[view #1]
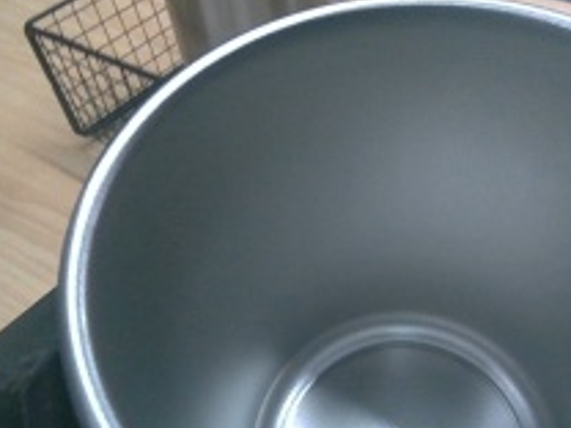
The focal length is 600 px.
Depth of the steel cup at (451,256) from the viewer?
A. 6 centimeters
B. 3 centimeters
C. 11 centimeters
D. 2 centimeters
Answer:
C.
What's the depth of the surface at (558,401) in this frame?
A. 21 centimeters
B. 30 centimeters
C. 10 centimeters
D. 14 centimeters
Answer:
C.
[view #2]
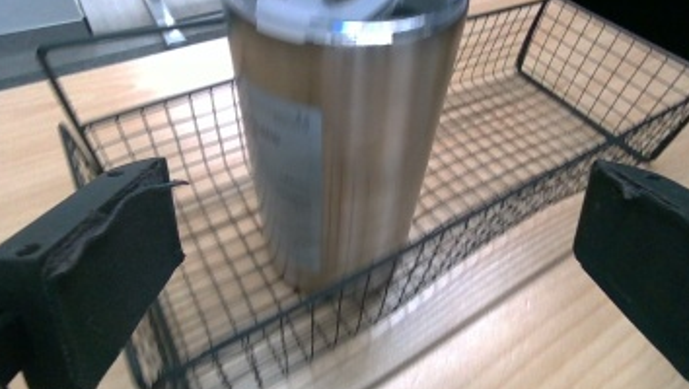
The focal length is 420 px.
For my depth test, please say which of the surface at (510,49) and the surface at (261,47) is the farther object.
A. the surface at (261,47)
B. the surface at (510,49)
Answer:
B.
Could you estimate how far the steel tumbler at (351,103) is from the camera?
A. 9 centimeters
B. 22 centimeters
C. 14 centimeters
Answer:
C.
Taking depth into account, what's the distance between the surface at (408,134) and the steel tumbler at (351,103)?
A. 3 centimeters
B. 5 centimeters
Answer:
A.
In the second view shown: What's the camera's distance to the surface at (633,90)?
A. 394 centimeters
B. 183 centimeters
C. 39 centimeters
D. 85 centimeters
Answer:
C.
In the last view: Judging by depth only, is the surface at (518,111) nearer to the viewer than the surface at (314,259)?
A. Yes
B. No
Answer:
B.
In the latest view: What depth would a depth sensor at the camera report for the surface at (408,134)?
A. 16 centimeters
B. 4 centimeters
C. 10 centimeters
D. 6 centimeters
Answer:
A.
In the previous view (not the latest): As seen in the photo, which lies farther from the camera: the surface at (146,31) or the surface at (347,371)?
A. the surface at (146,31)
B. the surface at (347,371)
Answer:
A.
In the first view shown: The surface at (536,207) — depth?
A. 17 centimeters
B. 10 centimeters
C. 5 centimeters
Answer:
B.
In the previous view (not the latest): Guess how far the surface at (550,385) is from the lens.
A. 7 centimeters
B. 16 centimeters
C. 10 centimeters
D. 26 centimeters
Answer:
C.
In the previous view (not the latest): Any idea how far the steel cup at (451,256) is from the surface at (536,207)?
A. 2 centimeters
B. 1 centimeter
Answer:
A.
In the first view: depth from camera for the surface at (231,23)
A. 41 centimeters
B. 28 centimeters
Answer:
B.
